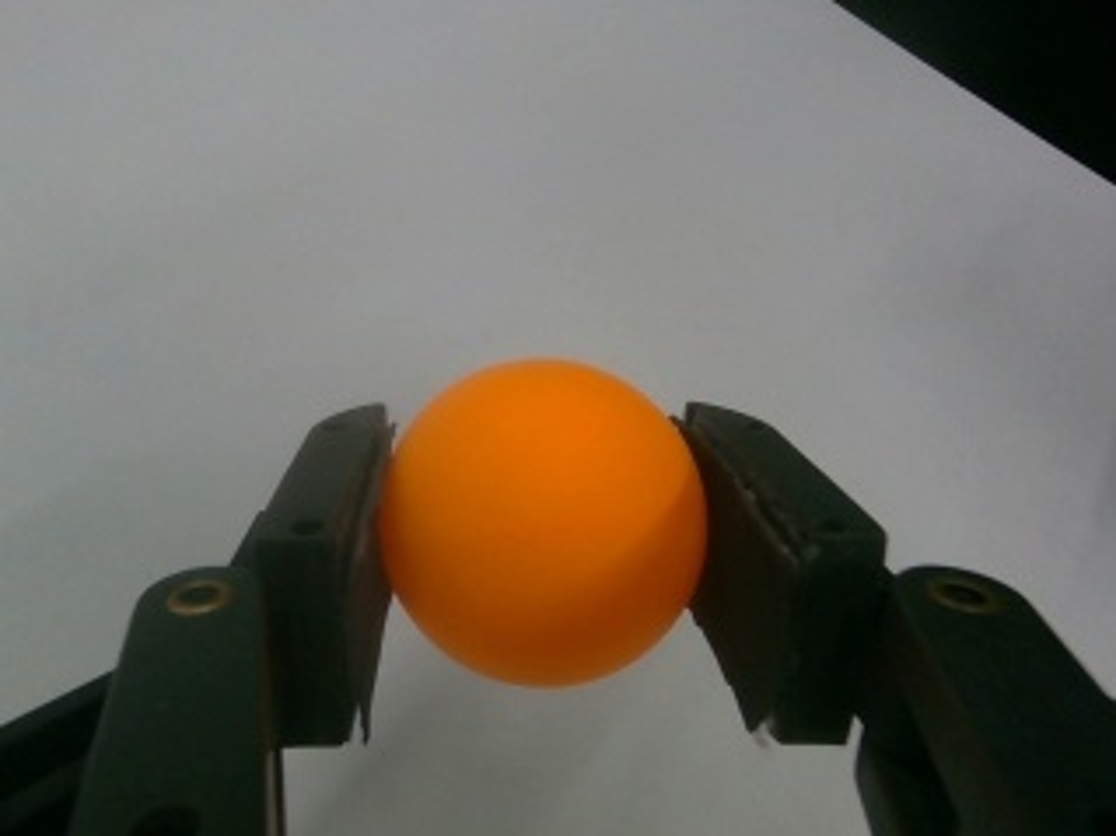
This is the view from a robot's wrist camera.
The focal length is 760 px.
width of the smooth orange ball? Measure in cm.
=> approx. 3.4 centimeters
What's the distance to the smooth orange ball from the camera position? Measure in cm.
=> approx. 6.8 centimeters
